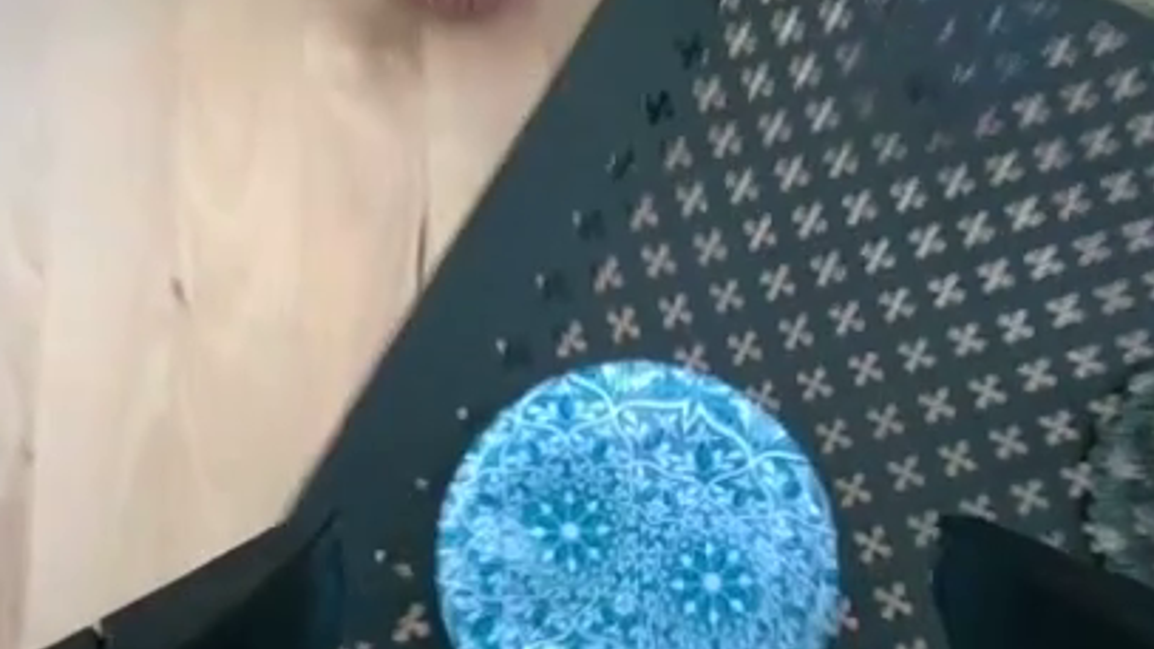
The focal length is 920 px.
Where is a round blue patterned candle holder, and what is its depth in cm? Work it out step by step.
Location: (636, 525)
Opposite edges: (438, 565), (835, 565)
Span in the image = 835 − 438 = 397 px
Actual span ≈ 6.1 cm
Depth = focal length × actual span / span in the image = 920 × 6.1 / 397 = 14.1 cm
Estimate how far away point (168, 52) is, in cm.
35.0
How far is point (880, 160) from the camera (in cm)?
19.8
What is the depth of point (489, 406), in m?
0.184
